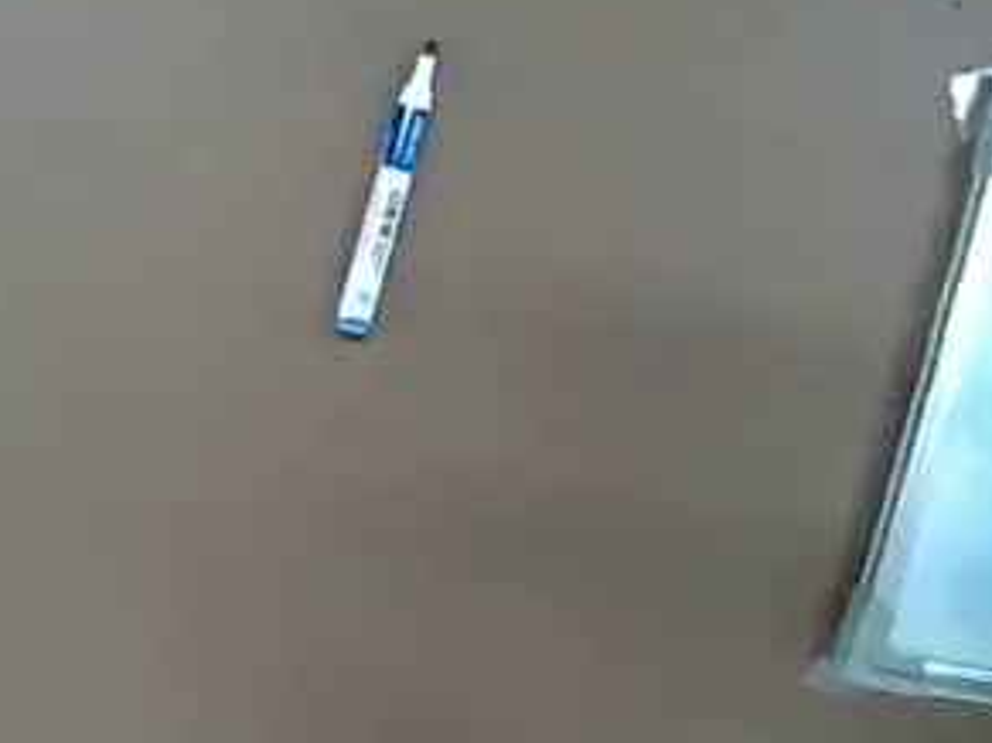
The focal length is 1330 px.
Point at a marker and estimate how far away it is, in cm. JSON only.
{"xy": [410, 117], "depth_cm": 58.5}
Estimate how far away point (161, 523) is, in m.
0.63
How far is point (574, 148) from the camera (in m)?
0.60
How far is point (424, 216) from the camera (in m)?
0.60
